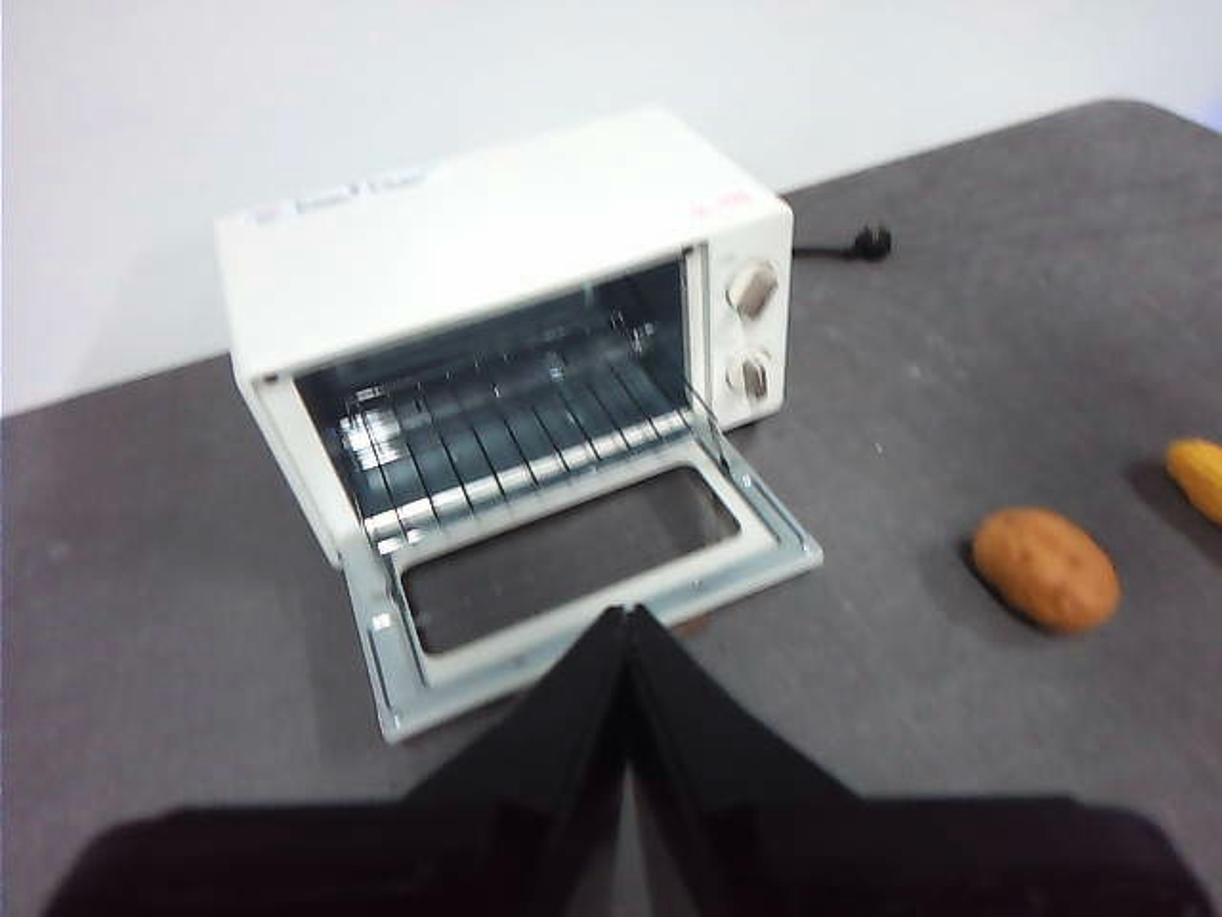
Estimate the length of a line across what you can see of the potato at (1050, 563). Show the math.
Real size ≈ 6.3 cm
Edges: (1017, 608), (1078, 527)
Size in the image = √((1078 − 1017)² + (608 − 527)²) = 101 px
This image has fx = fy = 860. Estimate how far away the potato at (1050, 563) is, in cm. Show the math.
Depth = focal length × real size ÷ size in the image = 860 × 6.3 ÷ 101 = 53.6 cm
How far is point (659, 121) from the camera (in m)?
0.672
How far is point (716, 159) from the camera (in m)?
0.616
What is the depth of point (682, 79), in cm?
87.4
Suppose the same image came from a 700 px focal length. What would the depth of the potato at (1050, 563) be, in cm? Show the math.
Depth = focal length × real size ÷ size in the image = 700 × 6.3 ÷ 101 = 43.7 cm
